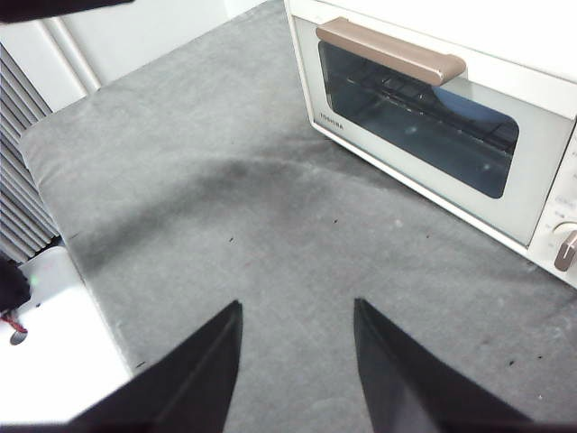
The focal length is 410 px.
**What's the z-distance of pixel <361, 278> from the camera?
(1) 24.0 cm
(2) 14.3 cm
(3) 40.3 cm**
(3)

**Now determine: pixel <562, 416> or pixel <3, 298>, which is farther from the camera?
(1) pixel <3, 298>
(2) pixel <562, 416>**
(1)

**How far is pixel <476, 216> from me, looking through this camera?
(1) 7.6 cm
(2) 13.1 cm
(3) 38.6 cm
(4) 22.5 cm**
(3)

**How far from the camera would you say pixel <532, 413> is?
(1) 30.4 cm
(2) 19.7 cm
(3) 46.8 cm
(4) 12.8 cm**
(1)

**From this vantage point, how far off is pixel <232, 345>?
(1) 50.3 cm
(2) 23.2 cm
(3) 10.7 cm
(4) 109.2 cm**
(3)

